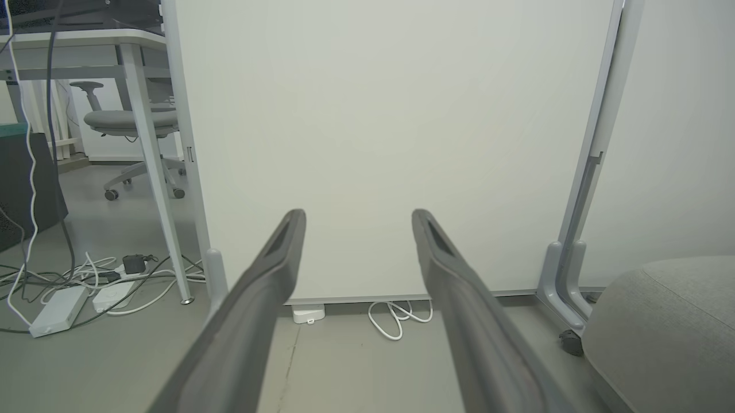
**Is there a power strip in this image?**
Yep

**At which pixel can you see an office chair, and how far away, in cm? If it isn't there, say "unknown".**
(124, 124), 162cm

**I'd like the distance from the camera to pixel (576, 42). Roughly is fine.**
63cm

